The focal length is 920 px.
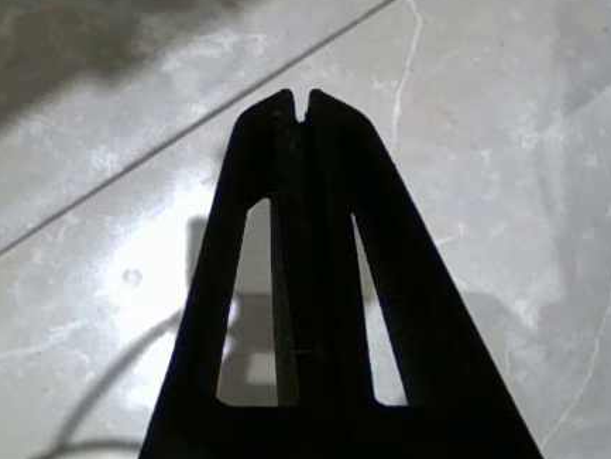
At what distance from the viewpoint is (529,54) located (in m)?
0.691

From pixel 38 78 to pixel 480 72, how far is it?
0.328m

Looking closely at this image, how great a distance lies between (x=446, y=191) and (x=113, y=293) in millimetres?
253

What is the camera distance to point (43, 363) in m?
0.656

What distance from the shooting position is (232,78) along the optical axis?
676 mm

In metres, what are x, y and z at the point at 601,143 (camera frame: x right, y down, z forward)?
(0.215, -0.064, 0.691)

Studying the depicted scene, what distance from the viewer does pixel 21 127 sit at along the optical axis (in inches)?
26.10

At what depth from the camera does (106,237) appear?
66.4 cm

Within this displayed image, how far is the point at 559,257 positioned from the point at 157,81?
32.0 cm

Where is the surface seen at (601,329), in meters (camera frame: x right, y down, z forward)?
(0.210, 0.071, 0.685)

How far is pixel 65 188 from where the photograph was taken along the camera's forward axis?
0.663 metres

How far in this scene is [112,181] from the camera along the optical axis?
26.22 inches

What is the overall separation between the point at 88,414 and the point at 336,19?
0.342m

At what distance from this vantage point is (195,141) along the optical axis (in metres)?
0.672

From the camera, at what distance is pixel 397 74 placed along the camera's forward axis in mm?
684

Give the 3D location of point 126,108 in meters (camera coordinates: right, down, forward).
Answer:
(-0.134, -0.090, 0.670)
